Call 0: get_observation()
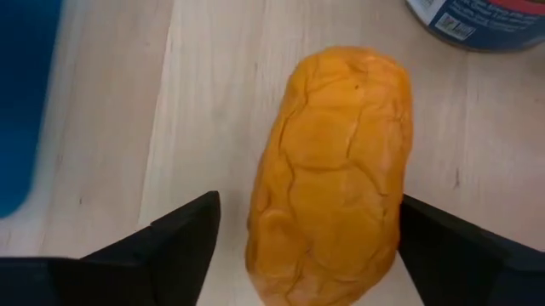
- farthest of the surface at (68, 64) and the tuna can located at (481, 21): the surface at (68, 64)
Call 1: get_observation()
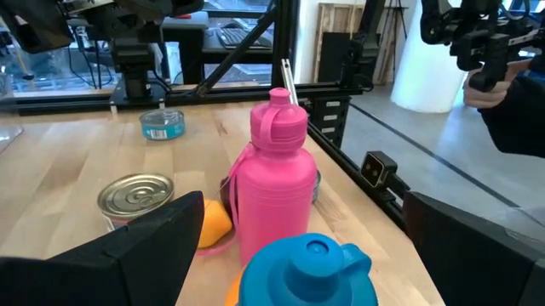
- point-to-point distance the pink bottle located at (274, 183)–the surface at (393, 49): 182.3in
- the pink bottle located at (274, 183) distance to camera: 8.9in
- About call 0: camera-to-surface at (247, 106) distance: 5.4in
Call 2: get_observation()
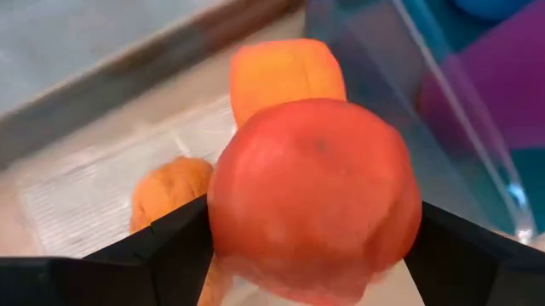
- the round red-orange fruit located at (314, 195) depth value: 2.8in
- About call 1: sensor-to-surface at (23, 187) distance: 15.8in
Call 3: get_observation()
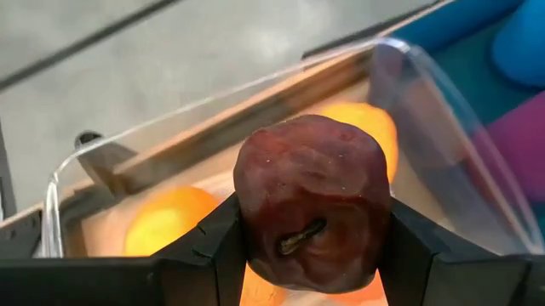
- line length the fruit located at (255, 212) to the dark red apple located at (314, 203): 0.7in
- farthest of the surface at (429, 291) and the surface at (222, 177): the surface at (222, 177)
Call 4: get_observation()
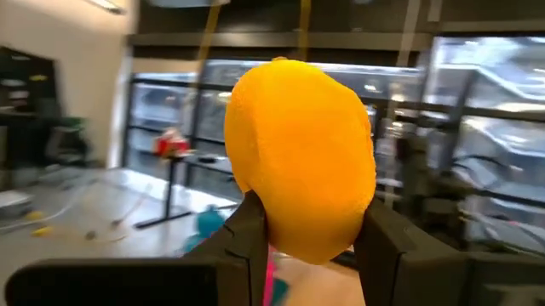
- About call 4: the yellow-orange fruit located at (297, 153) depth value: 3.5in
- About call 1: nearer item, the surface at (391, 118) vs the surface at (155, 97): the surface at (155, 97)
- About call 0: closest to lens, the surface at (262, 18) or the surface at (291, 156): the surface at (291, 156)
